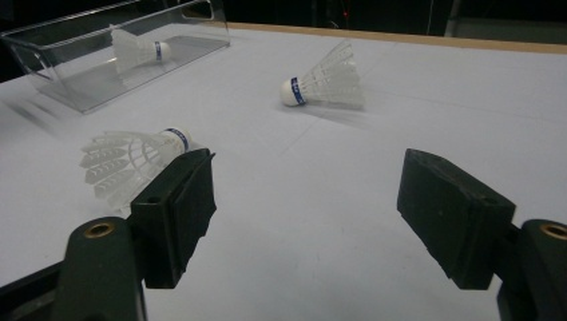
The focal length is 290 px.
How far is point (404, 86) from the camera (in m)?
0.297
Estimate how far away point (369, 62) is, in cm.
35.5
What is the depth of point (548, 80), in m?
0.272
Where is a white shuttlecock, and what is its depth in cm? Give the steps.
Location: (329, 83)
Edges: (281, 89), (356, 72)
Apparent size = sqrt((356 - 281)^2 + (89 - 72)^2) = 77 px
True size ≈ 7.2 cm
Depth = focal length * true size / apparent size = 290 * 7.2 / 77 = 27.1 cm
